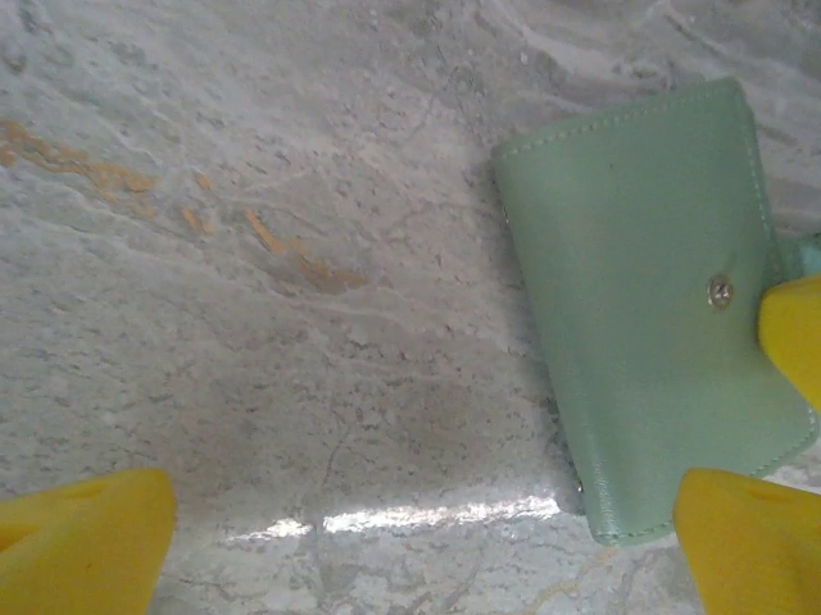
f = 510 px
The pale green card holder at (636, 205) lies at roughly 124 mm from the camera.
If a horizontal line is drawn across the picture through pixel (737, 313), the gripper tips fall below it.
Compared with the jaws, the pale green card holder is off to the right.
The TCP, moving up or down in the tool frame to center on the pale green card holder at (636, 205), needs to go 41 mm up.
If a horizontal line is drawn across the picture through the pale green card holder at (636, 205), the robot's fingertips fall below it.
